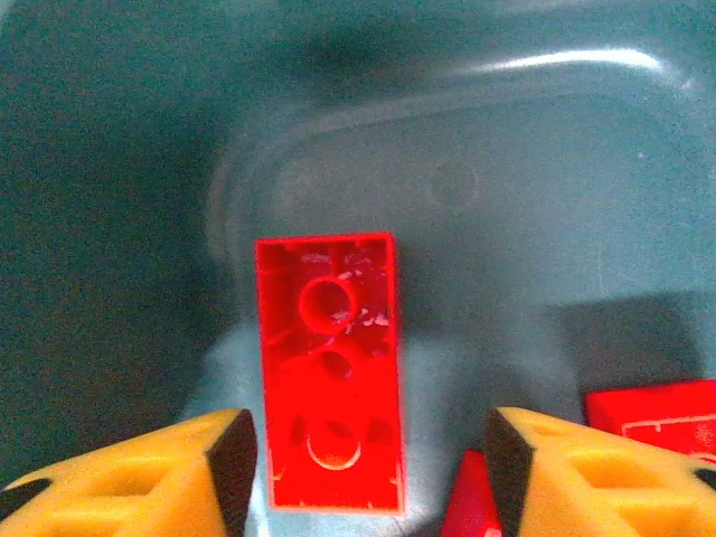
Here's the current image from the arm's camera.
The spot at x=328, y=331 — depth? 10.3 centimetres
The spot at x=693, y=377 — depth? 10.7 centimetres
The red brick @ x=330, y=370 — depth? 10.6 centimetres
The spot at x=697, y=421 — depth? 9.0 centimetres
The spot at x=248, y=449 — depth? 9.1 centimetres
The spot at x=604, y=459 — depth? 7.0 centimetres
